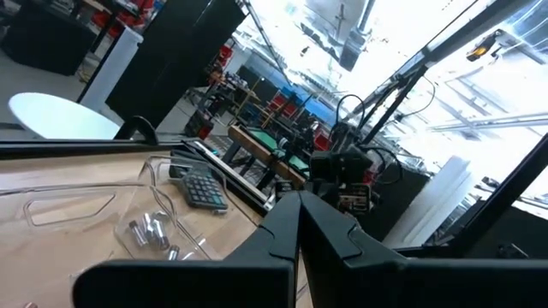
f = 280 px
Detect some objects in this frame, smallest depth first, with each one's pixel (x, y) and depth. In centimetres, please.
clear plastic container: [50, 235]; 30.1 cm
silver metal cylinder: [140, 239]; 38.5 cm
clear plastic container: [149, 228]; 41.4 cm
silver metal cylinder: [160, 236]; 41.6 cm
silver metal cylinder: [147, 221]; 42.7 cm
gray calculator: [199, 189]; 59.9 cm
white round table: [46, 115]; 88.9 cm
green pool table: [261, 145]; 197.4 cm
black partition panel: [185, 36]; 280.4 cm
black partition panel: [265, 90]; 533.3 cm

